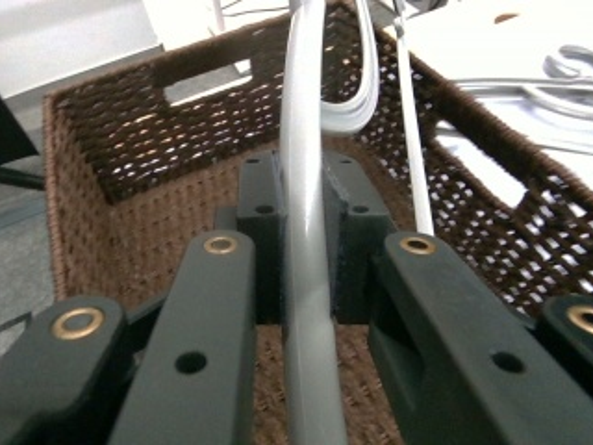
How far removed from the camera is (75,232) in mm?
241

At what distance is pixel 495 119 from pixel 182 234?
0.249 metres

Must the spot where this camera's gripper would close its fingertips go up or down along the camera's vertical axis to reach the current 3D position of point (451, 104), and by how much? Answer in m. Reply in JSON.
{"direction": "up", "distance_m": 0.073}

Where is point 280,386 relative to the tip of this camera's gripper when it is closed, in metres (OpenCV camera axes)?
(-0.009, 0.115, 0.162)

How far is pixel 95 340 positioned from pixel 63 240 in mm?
187

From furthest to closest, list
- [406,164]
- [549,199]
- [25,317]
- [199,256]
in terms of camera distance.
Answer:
[25,317] → [406,164] → [549,199] → [199,256]

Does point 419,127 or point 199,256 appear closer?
point 199,256

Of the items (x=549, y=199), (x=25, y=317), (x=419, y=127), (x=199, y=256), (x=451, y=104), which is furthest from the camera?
(x=25, y=317)

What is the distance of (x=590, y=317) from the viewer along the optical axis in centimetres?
6.7

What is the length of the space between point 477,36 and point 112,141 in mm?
446

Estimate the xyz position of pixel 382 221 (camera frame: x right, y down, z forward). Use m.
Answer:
(0.018, 0.000, 0.088)

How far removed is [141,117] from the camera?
341 millimetres

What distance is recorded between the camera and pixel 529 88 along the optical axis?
410mm

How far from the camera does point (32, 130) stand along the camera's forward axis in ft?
4.666

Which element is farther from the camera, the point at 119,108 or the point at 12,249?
the point at 12,249

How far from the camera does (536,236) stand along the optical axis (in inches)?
9.68

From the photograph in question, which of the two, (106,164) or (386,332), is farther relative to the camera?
(106,164)

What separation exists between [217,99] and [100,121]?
4.04 inches

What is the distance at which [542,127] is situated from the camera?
1.340 feet

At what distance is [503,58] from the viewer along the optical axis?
47.6 cm

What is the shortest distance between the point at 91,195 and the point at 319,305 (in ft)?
0.938

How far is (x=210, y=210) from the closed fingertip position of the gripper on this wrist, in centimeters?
26.3

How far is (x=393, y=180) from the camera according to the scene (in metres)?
0.367

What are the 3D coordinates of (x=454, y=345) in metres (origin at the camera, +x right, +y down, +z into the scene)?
(0.022, 0.018, 0.058)

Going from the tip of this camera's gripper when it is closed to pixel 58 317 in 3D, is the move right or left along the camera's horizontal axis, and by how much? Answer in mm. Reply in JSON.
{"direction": "left", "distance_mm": 36}

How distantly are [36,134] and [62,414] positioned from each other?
1.688m

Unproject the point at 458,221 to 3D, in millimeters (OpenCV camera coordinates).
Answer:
(120, -1, 306)
